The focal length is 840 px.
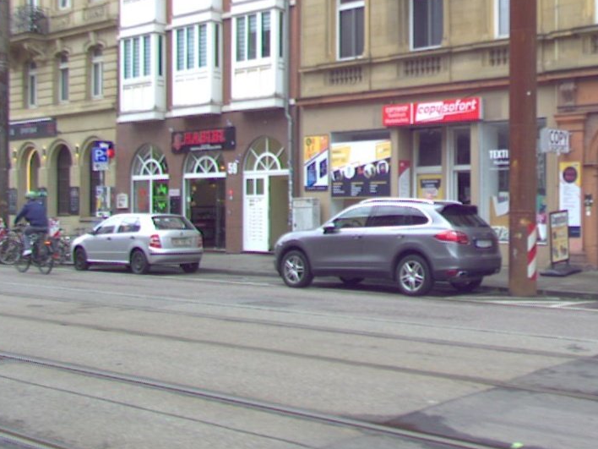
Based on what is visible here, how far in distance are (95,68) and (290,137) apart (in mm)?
10876

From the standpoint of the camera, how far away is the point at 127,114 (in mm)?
28989

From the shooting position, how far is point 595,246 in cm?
1734

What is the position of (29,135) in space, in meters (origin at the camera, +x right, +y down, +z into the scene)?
(-10.04, -3.31, 34.40)

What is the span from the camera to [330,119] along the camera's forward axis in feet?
75.6

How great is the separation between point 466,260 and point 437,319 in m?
3.39

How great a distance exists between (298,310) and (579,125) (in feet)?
26.8

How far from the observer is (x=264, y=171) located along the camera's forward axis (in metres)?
26.1

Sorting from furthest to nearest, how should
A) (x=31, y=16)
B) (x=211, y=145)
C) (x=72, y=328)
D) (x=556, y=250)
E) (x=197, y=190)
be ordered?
(x=31, y=16)
(x=197, y=190)
(x=211, y=145)
(x=556, y=250)
(x=72, y=328)

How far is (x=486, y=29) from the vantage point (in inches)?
762

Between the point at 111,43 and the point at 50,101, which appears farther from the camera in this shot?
the point at 50,101

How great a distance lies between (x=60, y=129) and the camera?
3283 cm

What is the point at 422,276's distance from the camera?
14855 mm

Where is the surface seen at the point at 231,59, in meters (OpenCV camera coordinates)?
(-1.95, -4.83, 25.98)

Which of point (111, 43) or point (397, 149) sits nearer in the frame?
point (397, 149)

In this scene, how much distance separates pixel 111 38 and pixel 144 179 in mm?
5079

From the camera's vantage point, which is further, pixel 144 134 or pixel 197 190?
pixel 197 190

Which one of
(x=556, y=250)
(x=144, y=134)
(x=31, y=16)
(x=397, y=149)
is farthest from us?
(x=31, y=16)

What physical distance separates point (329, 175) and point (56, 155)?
46.9 ft

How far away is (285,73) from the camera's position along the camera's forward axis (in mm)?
24164

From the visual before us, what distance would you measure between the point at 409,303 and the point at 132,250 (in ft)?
29.7

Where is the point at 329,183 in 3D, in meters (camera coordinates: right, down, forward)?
(0.87, -1.09, 23.03)

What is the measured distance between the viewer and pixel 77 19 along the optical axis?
32.1 metres
